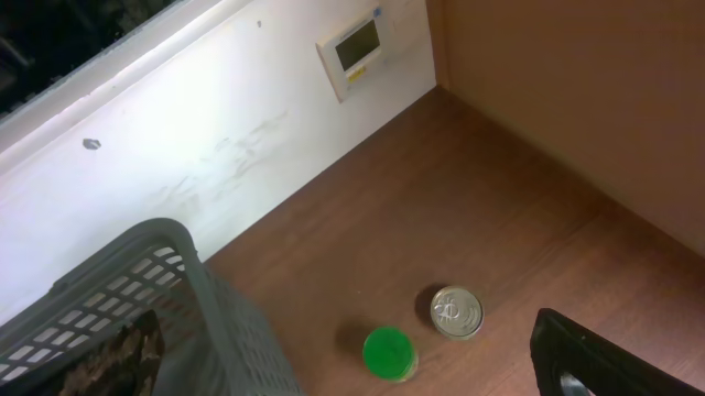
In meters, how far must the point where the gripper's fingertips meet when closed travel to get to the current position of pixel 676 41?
0.477

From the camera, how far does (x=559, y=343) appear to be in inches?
3.23

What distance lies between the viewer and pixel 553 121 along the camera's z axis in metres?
0.583

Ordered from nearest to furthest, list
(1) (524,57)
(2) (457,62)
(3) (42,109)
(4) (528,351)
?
(3) (42,109), (4) (528,351), (1) (524,57), (2) (457,62)

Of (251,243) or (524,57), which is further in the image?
(251,243)

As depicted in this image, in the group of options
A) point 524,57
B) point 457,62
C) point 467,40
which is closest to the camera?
point 524,57

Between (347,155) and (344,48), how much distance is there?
0.240 m

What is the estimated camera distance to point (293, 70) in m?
0.567

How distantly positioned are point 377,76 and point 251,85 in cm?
24.9

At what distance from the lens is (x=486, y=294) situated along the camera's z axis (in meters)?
0.554

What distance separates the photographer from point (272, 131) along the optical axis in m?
0.621

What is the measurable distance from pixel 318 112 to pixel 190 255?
1.180ft

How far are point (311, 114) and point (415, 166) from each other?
0.746 feet

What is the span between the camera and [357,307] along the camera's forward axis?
0.599 m

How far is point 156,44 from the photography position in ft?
1.445

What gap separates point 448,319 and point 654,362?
259mm

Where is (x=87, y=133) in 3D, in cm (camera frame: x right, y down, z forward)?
(-33.8, -8.2, 45.7)

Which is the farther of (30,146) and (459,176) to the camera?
(459,176)

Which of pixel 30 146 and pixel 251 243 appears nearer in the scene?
pixel 30 146

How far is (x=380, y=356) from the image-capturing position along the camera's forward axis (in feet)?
1.556

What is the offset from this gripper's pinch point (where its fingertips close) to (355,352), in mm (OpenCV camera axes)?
(10, 212, 469)

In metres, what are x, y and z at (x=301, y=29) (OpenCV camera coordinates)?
(-0.071, -0.249, 0.529)

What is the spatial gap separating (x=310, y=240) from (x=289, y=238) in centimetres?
4.6

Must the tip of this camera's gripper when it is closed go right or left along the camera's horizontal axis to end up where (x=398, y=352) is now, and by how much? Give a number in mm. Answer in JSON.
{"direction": "right", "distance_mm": 65}

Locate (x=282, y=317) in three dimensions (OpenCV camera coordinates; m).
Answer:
(-0.117, 0.212, 0.626)

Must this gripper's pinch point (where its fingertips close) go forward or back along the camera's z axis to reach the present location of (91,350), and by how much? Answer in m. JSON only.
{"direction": "back", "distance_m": 0.025}

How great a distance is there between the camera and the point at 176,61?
1.516 feet
